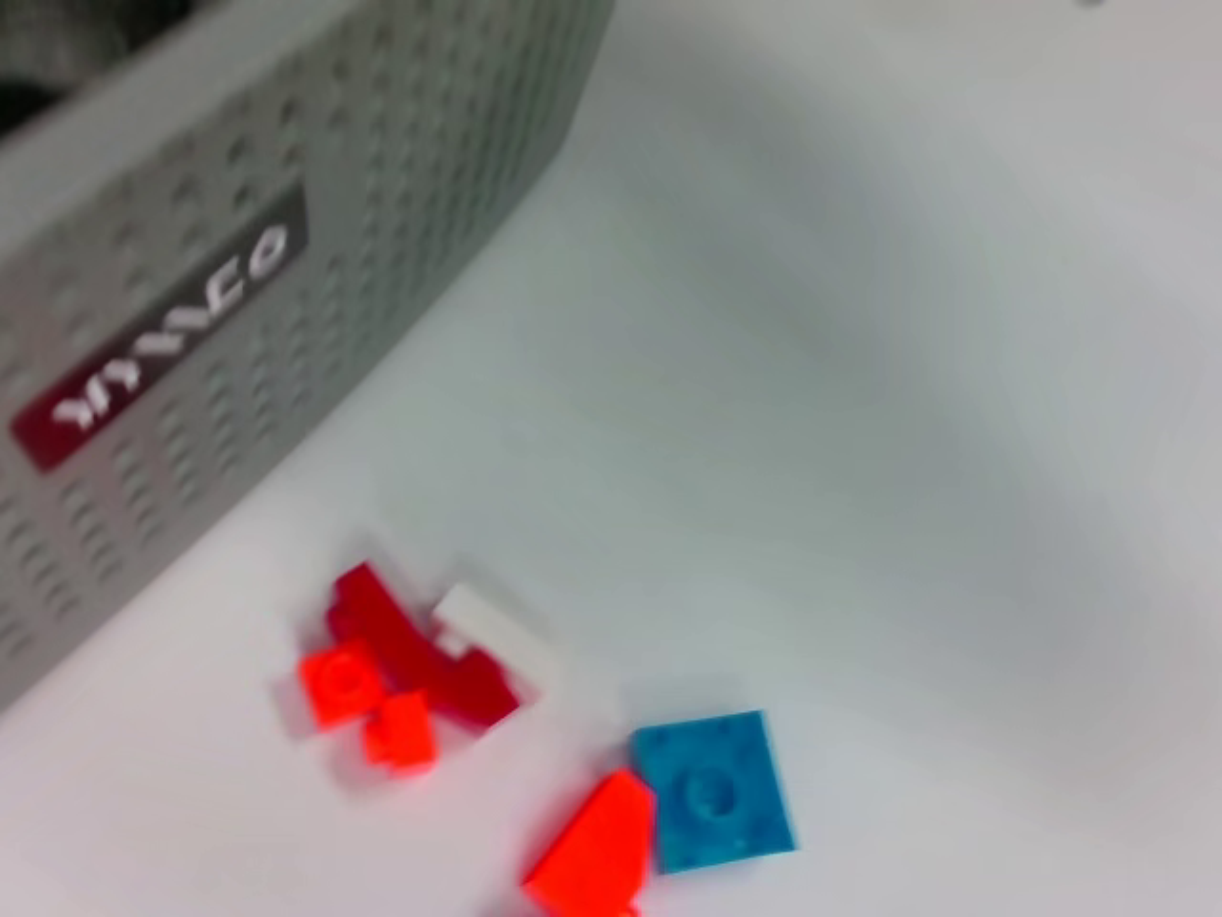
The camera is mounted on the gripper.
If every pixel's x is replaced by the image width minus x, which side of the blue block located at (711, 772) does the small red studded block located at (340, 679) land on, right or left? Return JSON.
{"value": "right"}
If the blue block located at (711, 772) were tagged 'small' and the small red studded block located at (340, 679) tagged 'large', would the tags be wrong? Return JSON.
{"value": "yes"}
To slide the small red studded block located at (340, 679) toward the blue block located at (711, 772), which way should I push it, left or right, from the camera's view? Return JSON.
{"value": "right"}
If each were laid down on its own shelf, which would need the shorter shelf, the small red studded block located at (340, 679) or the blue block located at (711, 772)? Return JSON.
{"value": "the small red studded block"}
